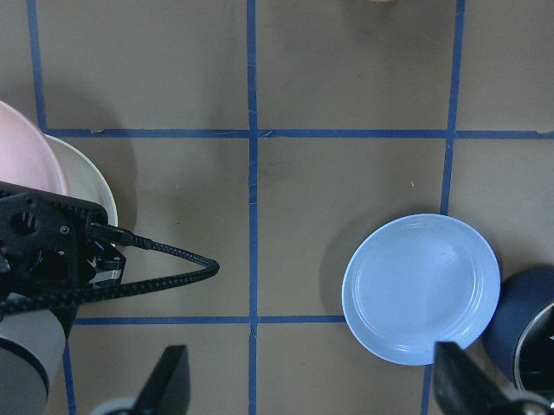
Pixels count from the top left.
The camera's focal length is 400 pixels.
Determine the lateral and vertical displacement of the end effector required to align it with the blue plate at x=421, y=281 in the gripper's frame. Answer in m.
The gripper should go 0.17 metres right and 0.08 metres down.
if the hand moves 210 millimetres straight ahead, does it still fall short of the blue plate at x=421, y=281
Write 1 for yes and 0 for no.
1
